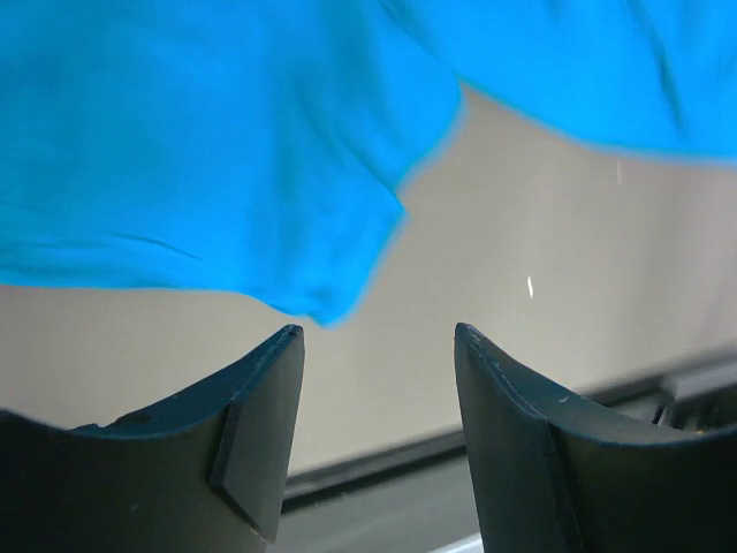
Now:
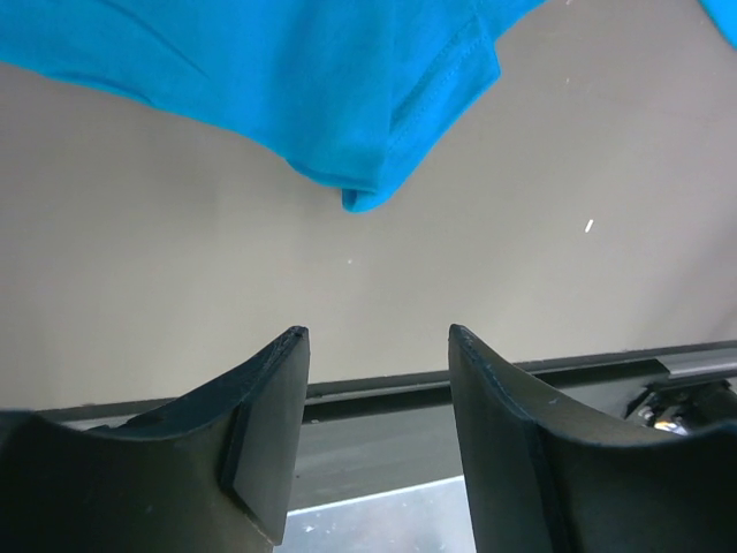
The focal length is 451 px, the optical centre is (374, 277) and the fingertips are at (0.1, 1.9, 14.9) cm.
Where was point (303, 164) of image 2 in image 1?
[276, 305]
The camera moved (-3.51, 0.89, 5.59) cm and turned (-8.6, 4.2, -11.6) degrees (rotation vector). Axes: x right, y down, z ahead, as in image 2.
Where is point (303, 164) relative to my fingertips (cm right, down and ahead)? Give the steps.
Same point in image 1: (276, 305)
Lens distortion: small
Without the rotation = (276, 305) rotated by (8.6, -4.2, 11.6) degrees = (243, 213)
Parallax in x = 243 - 303 = -60 px
Pixels from centre = 243 - 374 = -131 px
Depth = (focal length × move right - pixels from centre × move ahead) / parallax = (451 × (-3.51) - (-131) × 5.59) / (-60) = (-1583.01 - (-732.29)) / (-60) = -850.72 / (-60) = 14.2 cm
Right of the camera = (x - centre x) × depth / focal length = (303 - 374) × 14.2 / 451 = -2.2 cm
Down from the camera = (y - centre y) × depth / focal length = (164 - 277) × 14.2 / 451 = -3.6 cm
Offset = (right, down, depth) - fingertips = (-2.2, -3.6, 14.2) - (0.1, 1.9, 14.9) = (-2.3, -5.5, -0.7) cm
Between the fingers? no
